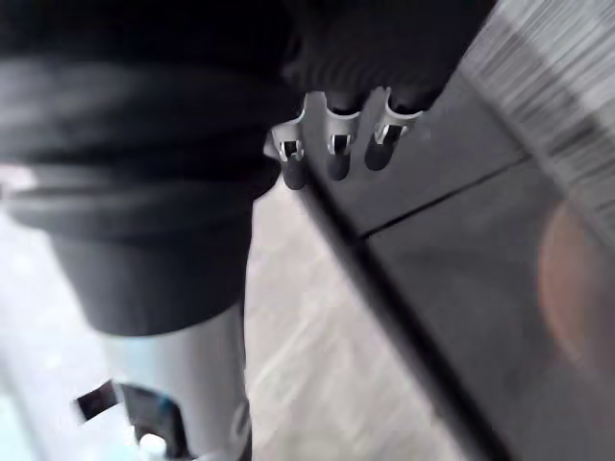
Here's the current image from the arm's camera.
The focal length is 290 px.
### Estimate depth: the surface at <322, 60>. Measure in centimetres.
Roughly 6.4 cm from the viewpoint.

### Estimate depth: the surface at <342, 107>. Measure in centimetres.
Roughly 14.7 cm from the viewpoint.

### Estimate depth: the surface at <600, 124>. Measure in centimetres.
Roughly 53.9 cm from the viewpoint.

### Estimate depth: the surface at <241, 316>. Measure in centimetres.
Roughly 7.6 cm from the viewpoint.

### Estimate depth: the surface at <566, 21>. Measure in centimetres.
Roughly 50.3 cm from the viewpoint.

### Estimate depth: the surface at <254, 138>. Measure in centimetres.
Roughly 6.1 cm from the viewpoint.

